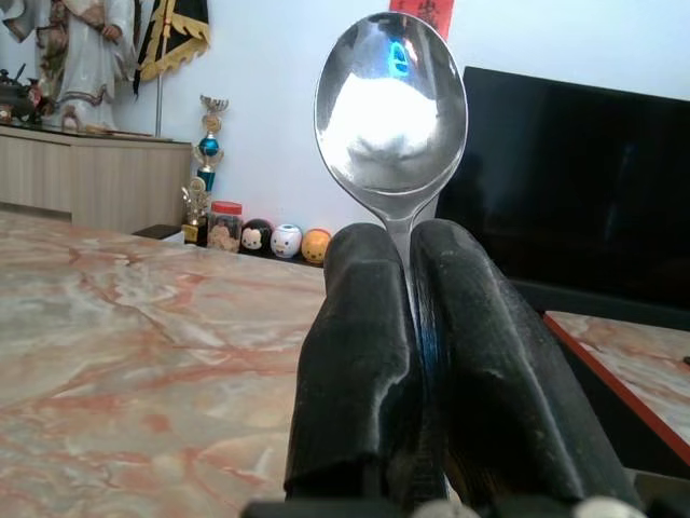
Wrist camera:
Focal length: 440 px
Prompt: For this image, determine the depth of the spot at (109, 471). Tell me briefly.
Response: The spot at (109, 471) appears at a camera distance of 28.9 cm.

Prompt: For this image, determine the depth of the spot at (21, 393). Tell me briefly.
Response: The spot at (21, 393) appears at a camera distance of 35.3 cm.

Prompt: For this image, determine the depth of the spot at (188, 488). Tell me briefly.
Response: The spot at (188, 488) appears at a camera distance of 28.4 cm.

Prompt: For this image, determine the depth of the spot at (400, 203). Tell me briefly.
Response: The spot at (400, 203) appears at a camera distance of 10.9 cm.

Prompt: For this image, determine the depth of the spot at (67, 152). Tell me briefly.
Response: The spot at (67, 152) appears at a camera distance of 94.6 cm.

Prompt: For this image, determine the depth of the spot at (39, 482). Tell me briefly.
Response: The spot at (39, 482) appears at a camera distance of 27.3 cm.

